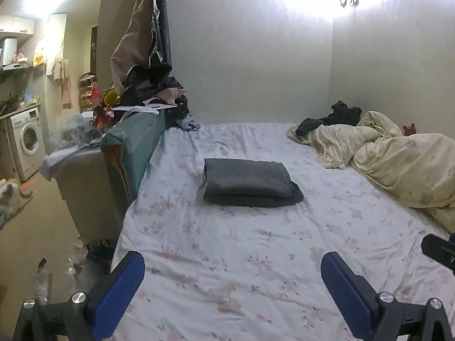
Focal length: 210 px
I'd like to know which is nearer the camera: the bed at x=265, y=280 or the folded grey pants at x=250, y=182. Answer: The bed.
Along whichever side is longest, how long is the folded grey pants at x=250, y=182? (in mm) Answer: Around 293 millimeters.
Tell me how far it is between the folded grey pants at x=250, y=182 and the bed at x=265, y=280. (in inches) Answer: Around 12 inches.
